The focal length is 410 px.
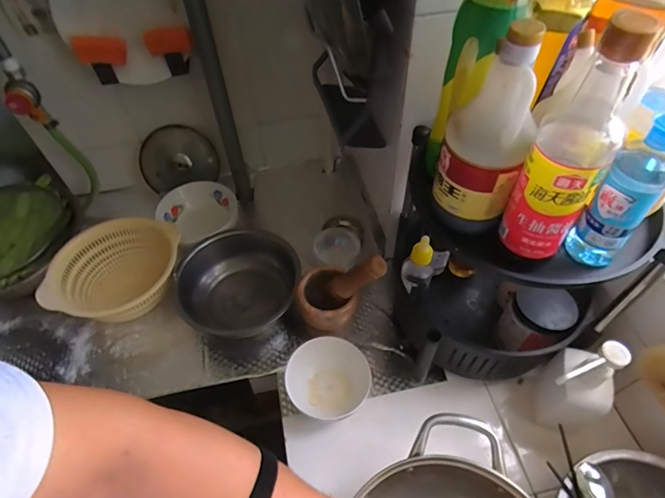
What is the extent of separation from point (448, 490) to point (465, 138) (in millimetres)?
428

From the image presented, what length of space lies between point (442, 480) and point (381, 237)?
16.83 inches

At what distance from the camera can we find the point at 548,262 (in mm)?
451

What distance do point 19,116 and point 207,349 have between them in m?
0.490

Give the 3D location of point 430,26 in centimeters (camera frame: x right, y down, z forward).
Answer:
(11.5, -26.1, 47.4)

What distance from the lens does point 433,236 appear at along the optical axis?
67.8 cm

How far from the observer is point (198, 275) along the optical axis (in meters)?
0.727

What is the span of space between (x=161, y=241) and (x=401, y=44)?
0.526 meters

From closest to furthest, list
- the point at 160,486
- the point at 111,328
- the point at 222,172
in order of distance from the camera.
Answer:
the point at 160,486
the point at 111,328
the point at 222,172

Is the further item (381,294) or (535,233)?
(381,294)

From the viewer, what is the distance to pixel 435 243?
686mm

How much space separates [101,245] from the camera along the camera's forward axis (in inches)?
29.71

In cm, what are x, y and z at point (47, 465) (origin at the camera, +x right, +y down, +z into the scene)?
(-17.5, 13.3, 24.9)

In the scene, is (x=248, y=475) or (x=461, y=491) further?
(x=461, y=491)

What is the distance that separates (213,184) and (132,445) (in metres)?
0.599

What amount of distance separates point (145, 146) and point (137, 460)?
683 millimetres

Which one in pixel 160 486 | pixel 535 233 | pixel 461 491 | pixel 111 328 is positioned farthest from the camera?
pixel 111 328

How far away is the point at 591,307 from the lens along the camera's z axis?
0.568 metres

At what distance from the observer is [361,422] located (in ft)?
2.056

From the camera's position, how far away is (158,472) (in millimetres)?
306

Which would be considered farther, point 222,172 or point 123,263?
point 222,172

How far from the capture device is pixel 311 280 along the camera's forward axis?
2.170 ft

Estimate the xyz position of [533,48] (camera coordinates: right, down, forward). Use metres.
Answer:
(0.160, -0.159, 0.323)
